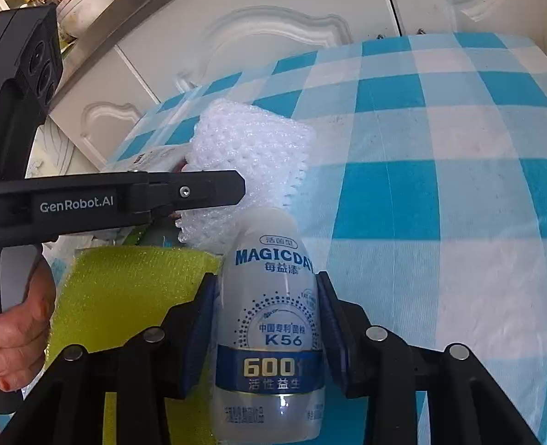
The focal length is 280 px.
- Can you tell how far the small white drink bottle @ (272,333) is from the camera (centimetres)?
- 8.7 cm
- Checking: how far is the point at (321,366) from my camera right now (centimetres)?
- 8.8 cm
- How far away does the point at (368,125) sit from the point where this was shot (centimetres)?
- 18.4 cm
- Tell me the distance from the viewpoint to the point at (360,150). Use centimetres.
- 17.4 cm
